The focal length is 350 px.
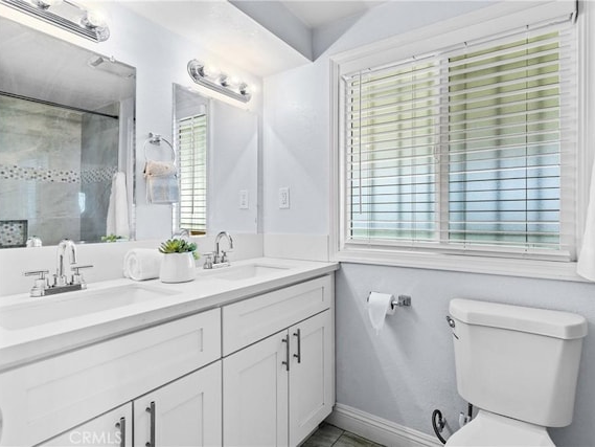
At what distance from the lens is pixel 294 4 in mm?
1834

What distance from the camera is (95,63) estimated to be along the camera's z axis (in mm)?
1429

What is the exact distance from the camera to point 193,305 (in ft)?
3.64

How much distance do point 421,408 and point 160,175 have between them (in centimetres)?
165

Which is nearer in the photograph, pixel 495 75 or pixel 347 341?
pixel 495 75

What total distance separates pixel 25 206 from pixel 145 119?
24.2 inches

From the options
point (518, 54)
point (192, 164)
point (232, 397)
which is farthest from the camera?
point (192, 164)

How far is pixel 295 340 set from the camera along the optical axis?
5.19 ft

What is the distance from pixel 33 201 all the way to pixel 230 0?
1.12 meters

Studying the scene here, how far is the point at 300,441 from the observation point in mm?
1606

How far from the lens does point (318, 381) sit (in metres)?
1.76

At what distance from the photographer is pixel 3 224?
1177 millimetres

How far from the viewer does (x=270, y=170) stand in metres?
2.21

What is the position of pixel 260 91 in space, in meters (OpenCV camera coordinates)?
(-0.23, -0.85, 2.25)

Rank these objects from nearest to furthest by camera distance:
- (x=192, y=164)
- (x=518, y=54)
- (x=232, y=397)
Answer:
(x=232, y=397)
(x=518, y=54)
(x=192, y=164)

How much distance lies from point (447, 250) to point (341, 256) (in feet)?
1.79

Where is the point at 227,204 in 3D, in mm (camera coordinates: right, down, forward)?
(-406, -109, 2034)

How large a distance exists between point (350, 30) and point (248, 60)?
1.95ft

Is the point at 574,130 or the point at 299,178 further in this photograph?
the point at 299,178

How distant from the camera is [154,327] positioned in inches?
40.0

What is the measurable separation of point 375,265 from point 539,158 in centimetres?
86

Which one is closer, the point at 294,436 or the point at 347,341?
the point at 294,436

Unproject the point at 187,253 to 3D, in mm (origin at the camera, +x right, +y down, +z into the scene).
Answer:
(-446, 124, 1429)
